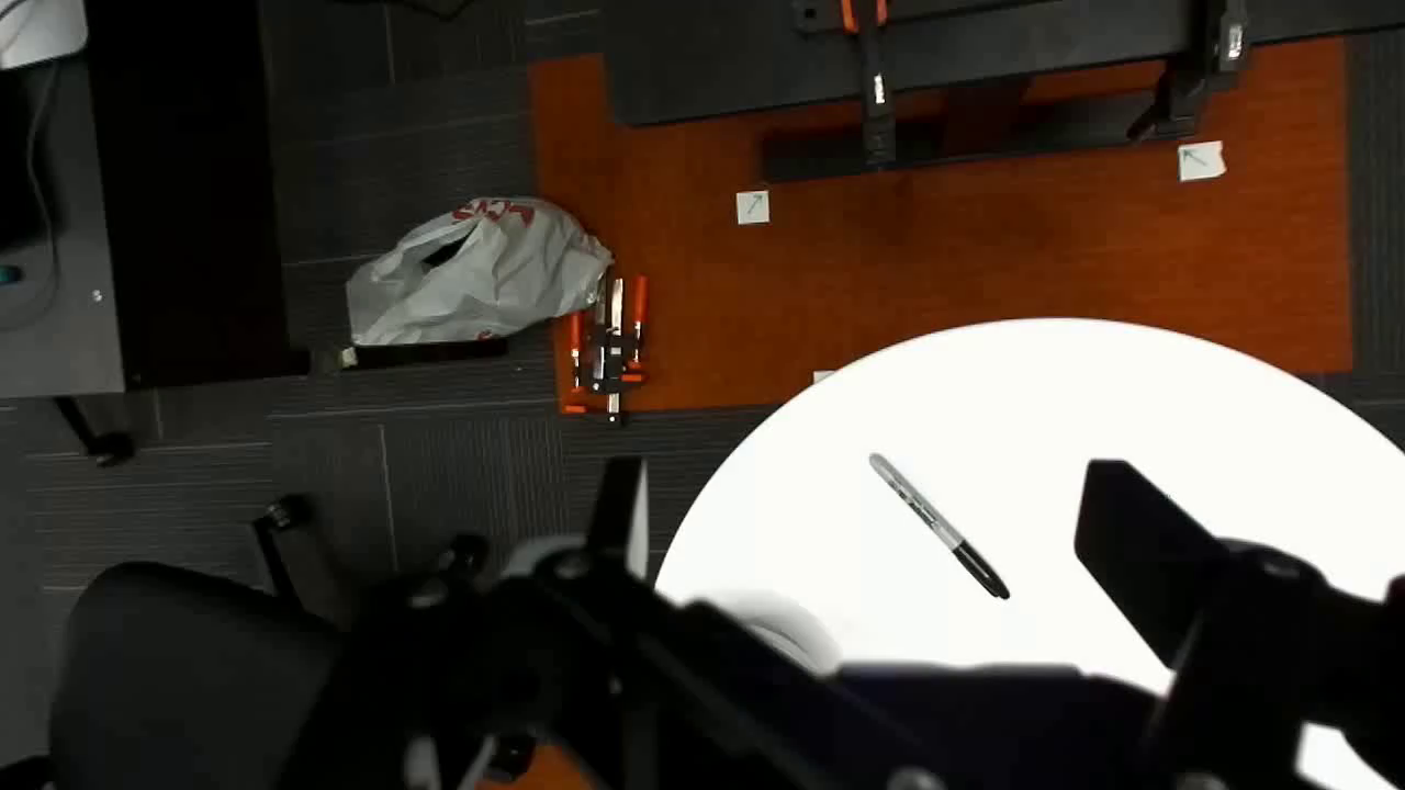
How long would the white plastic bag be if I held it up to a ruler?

1.5 feet

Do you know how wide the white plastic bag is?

0.7 feet

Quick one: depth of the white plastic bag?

4.2 feet

